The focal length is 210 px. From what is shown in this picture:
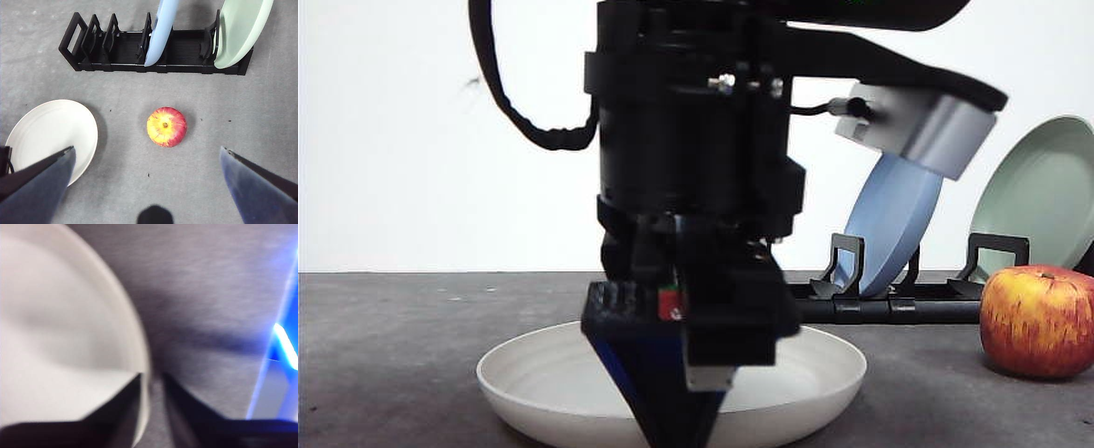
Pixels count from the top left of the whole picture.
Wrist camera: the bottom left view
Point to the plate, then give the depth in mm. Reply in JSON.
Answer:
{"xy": [60, 317], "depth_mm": 151}

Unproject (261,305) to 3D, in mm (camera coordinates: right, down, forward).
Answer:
(62, -17, 117)

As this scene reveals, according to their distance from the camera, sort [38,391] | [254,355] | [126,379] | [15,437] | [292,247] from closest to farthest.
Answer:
[15,437]
[292,247]
[254,355]
[126,379]
[38,391]

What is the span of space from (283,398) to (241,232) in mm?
108

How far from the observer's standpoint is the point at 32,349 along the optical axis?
167 mm

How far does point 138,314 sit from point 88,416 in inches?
2.93

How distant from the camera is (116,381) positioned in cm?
15.2

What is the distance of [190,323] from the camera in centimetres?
13.3

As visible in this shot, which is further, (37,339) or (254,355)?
(37,339)

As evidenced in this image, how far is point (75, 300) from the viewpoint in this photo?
0.143 m

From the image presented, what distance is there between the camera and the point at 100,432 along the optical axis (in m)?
0.061

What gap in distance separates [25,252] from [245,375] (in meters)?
0.162

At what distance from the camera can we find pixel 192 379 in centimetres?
14.5

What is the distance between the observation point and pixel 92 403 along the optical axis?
164mm

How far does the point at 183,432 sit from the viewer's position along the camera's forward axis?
8.2 centimetres

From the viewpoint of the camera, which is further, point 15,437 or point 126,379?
point 126,379

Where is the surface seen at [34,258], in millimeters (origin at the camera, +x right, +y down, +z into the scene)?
(-75, -51, 141)

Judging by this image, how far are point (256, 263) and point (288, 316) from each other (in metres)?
0.037
